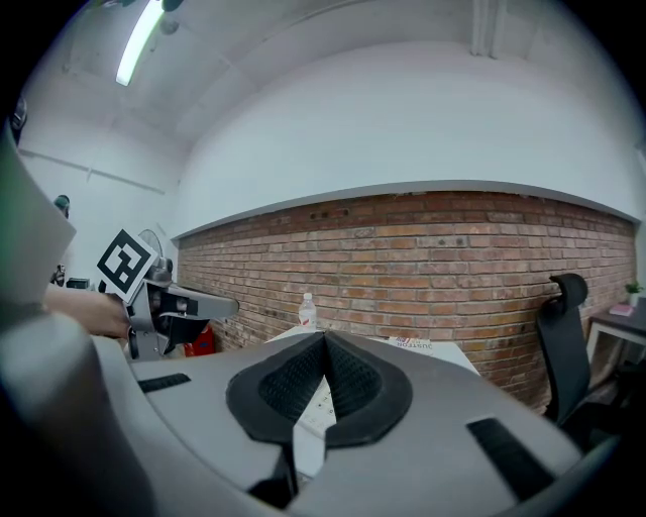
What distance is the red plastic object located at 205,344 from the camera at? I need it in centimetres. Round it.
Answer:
103cm
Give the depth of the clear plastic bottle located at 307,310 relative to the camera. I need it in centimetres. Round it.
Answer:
58cm
